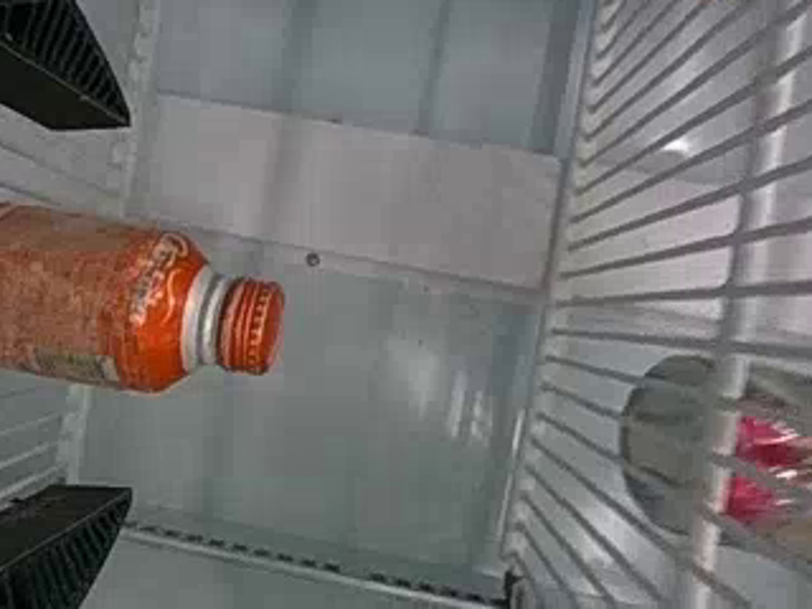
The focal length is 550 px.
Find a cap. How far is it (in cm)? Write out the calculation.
Position in the image: (249, 328)
Edge pixels: (243, 372), (256, 282)
Size in the image = sqrt((256 - 243)**2 + (372 - 282)**2) = 91 px
True size ~ 3.4 cm
Depth = focal length * true size / size in the image = 550 * 3.4 / 91 = 20.5 cm
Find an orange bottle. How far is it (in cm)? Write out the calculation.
Position in the image: (85, 298)
Edge pixels: (86, 383), (115, 225)
Size in the image = sqrt((115 - 86)**2 + (383 - 225)**2) = 161 px
True size ~ 5.9 cm
Depth = focal length * true size / size in the image = 550 * 5.9 / 161 = 20.2 cm
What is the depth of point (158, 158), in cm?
36.0
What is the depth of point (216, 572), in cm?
30.4
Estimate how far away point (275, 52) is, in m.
0.373
